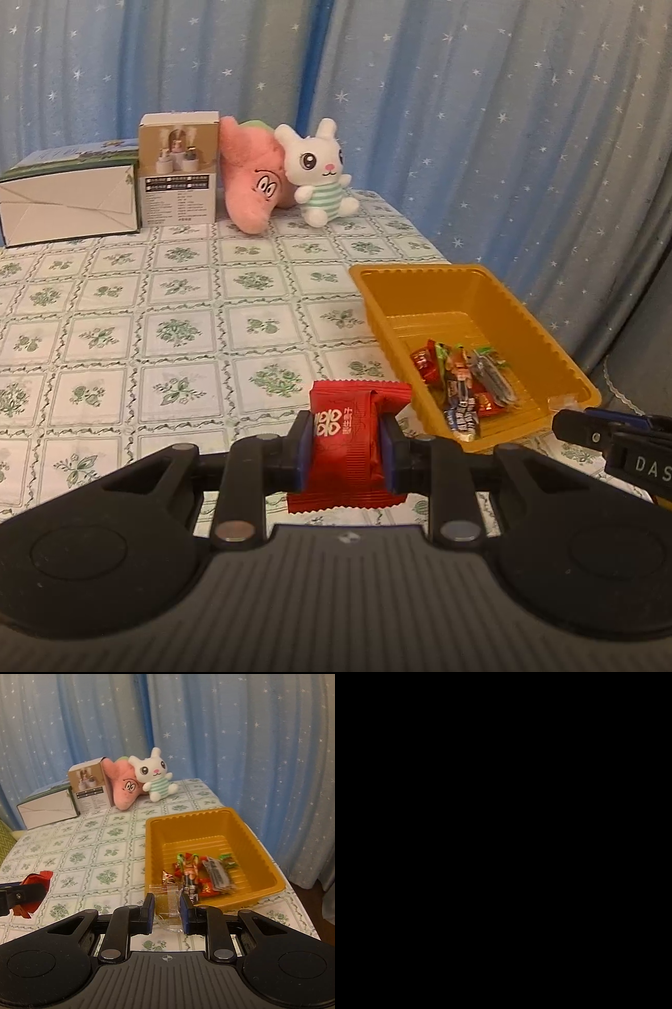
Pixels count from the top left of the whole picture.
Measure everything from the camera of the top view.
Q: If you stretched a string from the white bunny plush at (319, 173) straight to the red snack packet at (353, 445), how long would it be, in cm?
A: 56.7
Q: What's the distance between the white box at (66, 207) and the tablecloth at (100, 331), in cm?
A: 27.4
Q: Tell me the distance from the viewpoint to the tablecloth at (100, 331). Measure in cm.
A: 39.8
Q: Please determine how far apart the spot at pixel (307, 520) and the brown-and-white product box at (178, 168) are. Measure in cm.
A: 54.6
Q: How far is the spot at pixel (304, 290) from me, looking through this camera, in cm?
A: 51.3
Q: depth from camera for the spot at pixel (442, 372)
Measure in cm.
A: 39.2
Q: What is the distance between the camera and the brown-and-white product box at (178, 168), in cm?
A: 54.7
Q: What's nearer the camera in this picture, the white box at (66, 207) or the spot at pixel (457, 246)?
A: white box at (66, 207)
